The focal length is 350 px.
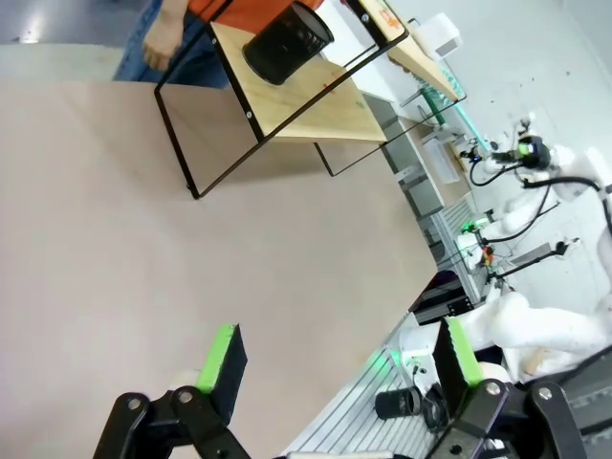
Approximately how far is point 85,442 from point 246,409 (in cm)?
21.3

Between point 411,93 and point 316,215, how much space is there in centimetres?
205.7

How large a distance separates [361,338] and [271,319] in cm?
22.9

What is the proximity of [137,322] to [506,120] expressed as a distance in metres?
4.145

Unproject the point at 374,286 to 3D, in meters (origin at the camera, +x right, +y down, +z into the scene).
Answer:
(0.153, 0.116, 0.758)

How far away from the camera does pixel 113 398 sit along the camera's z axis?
0.963ft

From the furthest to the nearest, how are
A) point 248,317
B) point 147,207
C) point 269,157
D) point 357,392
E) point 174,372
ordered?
point 357,392 > point 269,157 > point 248,317 > point 147,207 > point 174,372

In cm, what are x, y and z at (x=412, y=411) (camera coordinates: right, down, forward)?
(27.4, 45.5, 78.2)

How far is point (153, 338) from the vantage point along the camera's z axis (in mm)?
359

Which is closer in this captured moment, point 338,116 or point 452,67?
point 338,116

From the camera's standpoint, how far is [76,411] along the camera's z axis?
258 millimetres

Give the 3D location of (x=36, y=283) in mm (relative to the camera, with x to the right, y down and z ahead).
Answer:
(-279, 51, 279)

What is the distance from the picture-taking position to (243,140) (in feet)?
2.032

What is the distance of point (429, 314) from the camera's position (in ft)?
6.811

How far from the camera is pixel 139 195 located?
1.364 ft

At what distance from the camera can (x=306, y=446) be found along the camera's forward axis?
61.4cm

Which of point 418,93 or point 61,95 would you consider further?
point 418,93

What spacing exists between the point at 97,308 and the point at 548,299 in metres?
4.407

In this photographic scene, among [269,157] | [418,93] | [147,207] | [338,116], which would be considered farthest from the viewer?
[418,93]

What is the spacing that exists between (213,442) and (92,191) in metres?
0.384

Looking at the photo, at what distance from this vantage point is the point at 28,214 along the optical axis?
292 mm

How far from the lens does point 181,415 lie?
0.303 feet

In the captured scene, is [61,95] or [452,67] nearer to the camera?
[61,95]
